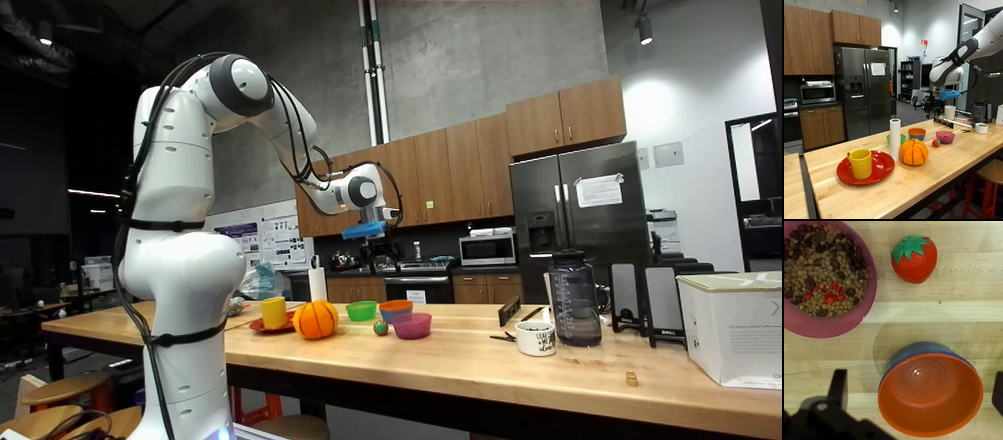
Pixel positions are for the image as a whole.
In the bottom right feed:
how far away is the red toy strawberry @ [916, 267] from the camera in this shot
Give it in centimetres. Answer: 25.3 centimetres
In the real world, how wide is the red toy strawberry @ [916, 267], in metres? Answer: 0.044 metres
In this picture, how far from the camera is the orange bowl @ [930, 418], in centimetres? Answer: 34.5 centimetres
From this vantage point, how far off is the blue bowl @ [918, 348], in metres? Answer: 0.310 metres
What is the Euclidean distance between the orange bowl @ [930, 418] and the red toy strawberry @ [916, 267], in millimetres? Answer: 194 millimetres
